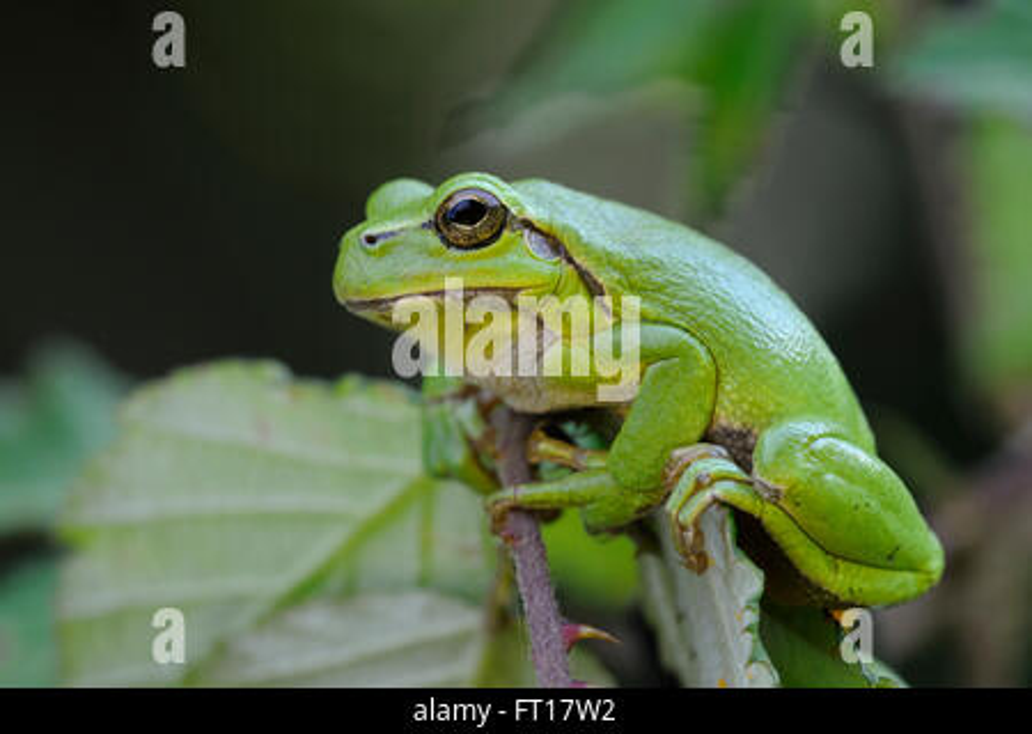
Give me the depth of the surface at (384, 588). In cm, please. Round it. ~13 cm
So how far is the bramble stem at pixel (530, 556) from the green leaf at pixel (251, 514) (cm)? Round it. ~4 cm
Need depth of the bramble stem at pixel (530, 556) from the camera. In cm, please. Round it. ~11 cm
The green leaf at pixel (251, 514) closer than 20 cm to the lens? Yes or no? yes
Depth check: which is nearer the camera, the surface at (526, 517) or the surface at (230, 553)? the surface at (526, 517)
